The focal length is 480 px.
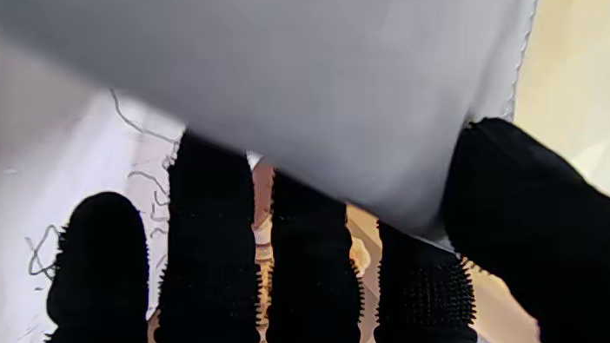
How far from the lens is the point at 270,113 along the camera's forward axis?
89mm

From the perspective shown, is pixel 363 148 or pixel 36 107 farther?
pixel 36 107

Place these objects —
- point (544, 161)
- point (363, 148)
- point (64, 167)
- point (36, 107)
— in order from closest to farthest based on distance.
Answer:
point (544, 161) → point (363, 148) → point (36, 107) → point (64, 167)

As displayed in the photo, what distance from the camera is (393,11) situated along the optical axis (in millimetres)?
91

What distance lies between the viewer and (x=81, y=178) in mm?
233

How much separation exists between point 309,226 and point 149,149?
20.0 cm

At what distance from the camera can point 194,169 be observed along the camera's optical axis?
0.304 ft

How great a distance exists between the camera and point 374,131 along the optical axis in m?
0.093

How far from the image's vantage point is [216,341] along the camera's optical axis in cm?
8.3

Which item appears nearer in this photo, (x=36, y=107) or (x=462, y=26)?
(x=462, y=26)

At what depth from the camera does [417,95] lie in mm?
93

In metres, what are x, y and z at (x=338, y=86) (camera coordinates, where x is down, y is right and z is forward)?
(-0.016, 0.006, 0.090)

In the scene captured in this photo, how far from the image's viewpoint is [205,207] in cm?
9.1

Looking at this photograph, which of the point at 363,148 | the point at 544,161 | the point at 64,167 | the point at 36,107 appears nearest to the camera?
the point at 544,161

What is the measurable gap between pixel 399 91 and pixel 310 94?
0.017 m

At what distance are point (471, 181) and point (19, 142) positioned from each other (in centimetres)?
17.5

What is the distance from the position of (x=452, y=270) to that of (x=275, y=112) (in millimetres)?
51

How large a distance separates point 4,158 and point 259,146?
0.458 feet

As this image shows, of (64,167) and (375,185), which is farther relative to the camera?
(64,167)

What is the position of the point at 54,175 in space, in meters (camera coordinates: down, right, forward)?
(0.002, -0.113, 0.214)

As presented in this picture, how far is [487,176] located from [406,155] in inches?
0.79

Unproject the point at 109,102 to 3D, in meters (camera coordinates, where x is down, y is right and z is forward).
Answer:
(-0.031, -0.088, 0.217)

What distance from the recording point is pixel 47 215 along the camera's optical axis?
0.750ft
